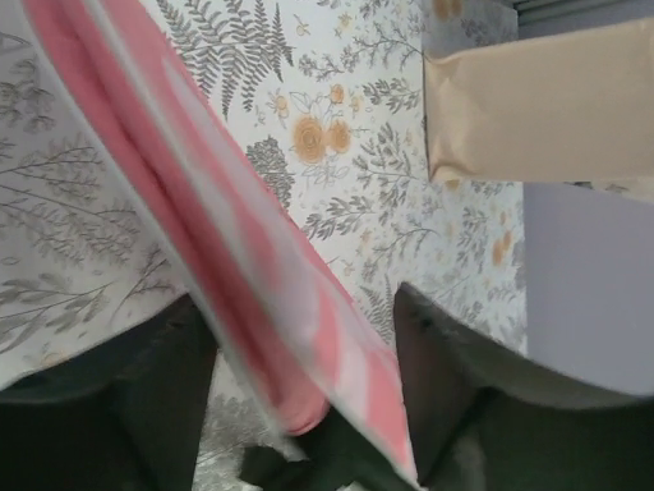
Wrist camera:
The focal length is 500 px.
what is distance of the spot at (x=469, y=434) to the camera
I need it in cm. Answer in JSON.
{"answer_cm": 7.9}
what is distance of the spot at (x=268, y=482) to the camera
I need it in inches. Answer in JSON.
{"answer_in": 15.1}
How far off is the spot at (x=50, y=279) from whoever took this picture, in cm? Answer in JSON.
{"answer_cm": 26.9}
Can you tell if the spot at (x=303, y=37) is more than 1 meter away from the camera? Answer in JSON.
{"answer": false}
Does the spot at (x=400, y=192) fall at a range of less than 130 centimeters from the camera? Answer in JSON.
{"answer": true}
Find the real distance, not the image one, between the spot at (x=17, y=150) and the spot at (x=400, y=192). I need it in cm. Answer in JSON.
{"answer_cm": 37.0}
